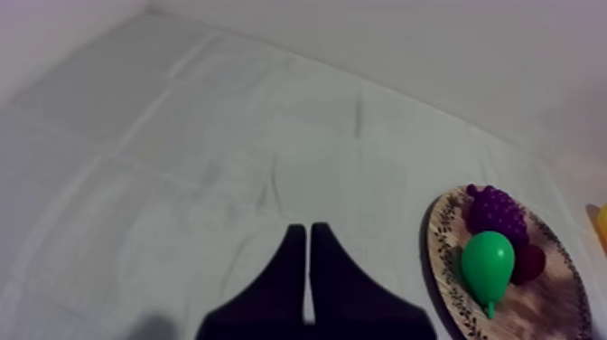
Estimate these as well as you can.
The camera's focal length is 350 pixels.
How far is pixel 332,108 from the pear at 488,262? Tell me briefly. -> Approximately 338 millimeters.
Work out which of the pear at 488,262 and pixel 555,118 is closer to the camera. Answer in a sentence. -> The pear at 488,262 is closest.
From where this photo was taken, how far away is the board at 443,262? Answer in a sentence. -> It's 356 millimeters away.
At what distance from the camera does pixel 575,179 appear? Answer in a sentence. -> That's 691 millimeters.
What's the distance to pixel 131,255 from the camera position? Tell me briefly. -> Around 287 millimeters.
